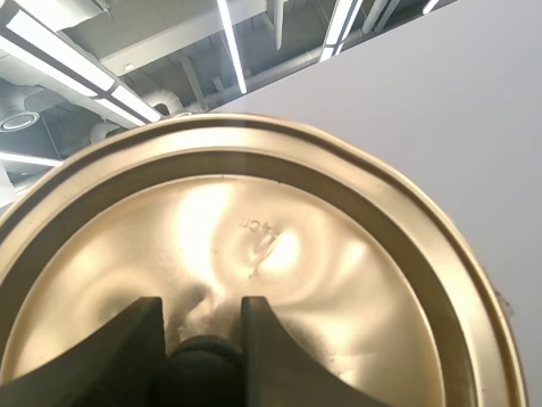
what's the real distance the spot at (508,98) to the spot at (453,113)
~3.9cm.
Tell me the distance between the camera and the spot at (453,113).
~32.2cm.
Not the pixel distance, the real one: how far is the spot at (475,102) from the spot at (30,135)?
~297.3cm.
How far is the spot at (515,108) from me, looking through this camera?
~31.6cm.
